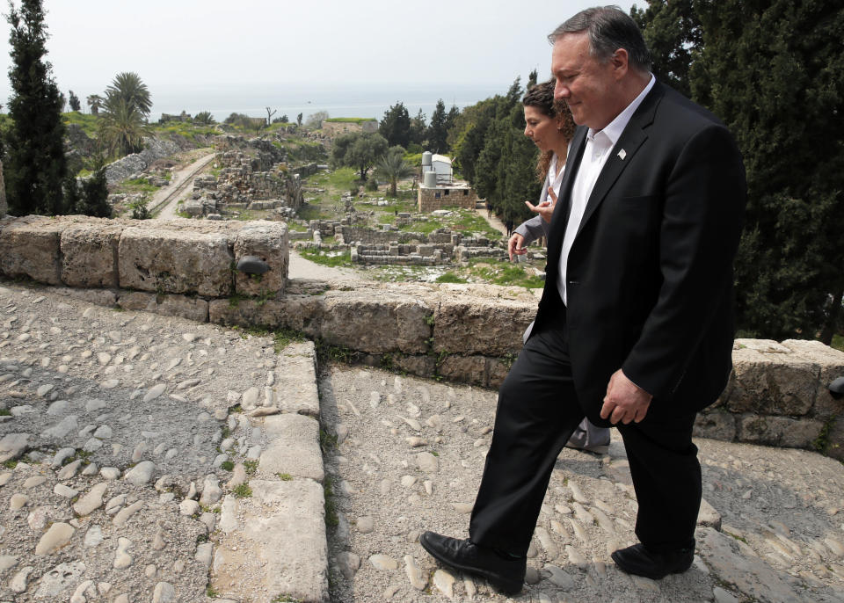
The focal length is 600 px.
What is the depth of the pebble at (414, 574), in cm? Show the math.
Opposite edges: (403, 557), (426, 587)
Actual size: about 15.3 cm
Size in the image = sqrt((426 - 403)^2 + (587 - 557)^2) = 38 px
Distance = focal length * actual size / size in the image = 600 * 15.3 / 38 = 241.6 cm
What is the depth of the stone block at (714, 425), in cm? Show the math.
Opposite edges: (694, 427), (736, 427)
Actual size: about 30.3 cm
Size in the image = 736 - 694 = 42 px
Distance = focal length * actual size / size in the image = 600 * 30.3 / 42 = 432.9 cm
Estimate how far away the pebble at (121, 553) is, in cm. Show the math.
Opposite edges: (125, 537), (119, 569)
Actual size: about 11.6 cm
Size in the image = sqrt((125 - 119)^2 + (569 - 537)^2) = 33 px
Distance = focal length * actual size / size in the image = 600 * 11.6 / 33 = 210.9 cm
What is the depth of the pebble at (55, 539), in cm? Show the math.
Opposite edges: (68, 523), (40, 555)
Actual size: about 15.7 cm
Size in the image = sqrt((68 - 40)^2 + (555 - 523)^2) = 43 px
Distance = focal length * actual size / size in the image = 600 * 15.7 / 43 = 219.1 cm
